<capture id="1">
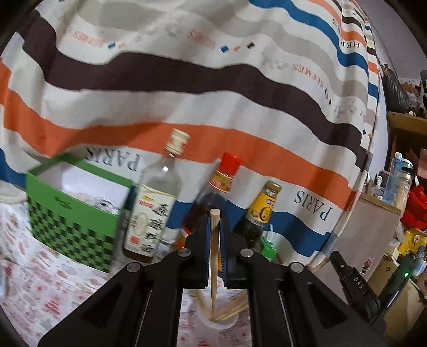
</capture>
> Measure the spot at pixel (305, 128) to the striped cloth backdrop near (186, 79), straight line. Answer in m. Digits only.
0.252
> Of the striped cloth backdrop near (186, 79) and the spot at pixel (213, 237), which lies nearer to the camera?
spot at pixel (213, 237)
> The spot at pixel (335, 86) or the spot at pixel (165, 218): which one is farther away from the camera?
spot at pixel (335, 86)
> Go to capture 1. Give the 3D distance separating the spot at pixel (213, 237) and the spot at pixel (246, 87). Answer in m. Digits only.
0.254
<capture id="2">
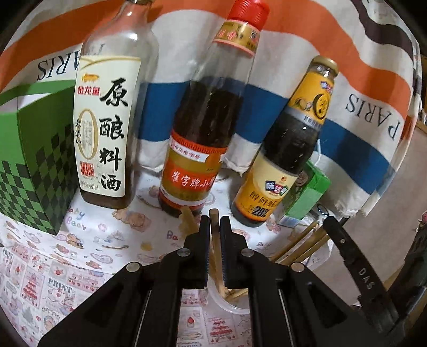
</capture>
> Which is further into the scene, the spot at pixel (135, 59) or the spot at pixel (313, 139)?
spot at pixel (313, 139)
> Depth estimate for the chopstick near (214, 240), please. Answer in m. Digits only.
0.126
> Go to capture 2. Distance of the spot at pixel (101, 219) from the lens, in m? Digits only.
0.150
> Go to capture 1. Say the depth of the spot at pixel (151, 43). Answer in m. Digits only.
0.159
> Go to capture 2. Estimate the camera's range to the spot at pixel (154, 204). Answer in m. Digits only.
0.199
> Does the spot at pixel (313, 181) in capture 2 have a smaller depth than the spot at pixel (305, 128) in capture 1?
Yes
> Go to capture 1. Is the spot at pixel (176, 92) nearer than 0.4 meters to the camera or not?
Yes
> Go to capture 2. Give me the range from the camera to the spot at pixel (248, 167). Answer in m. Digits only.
0.212
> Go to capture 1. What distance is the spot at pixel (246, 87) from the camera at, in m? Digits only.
0.256
